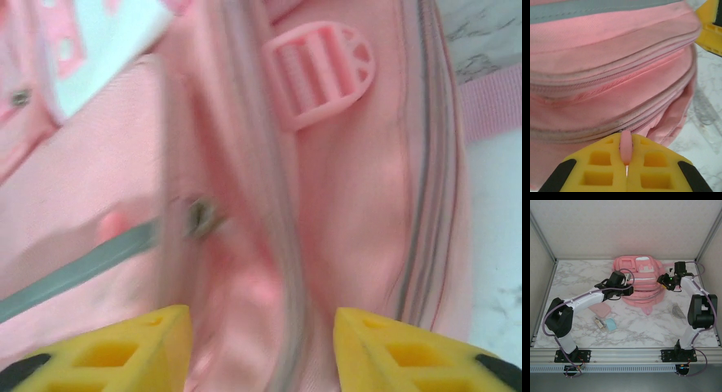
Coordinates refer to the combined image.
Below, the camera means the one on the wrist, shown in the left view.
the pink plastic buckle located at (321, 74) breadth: 1.6 inches
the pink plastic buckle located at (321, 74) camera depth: 5.0 inches
